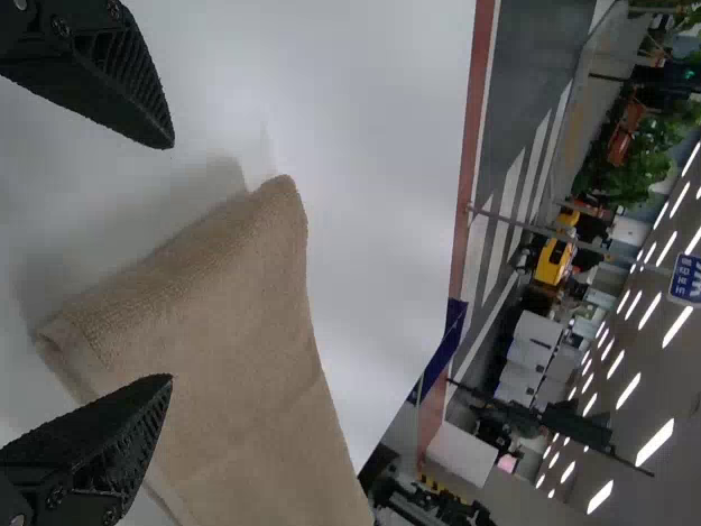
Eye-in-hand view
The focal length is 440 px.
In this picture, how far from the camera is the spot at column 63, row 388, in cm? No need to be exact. around 24 cm
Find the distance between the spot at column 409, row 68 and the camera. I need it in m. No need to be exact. around 0.44 m
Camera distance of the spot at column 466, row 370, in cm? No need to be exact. around 682 cm
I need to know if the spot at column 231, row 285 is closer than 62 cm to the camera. yes
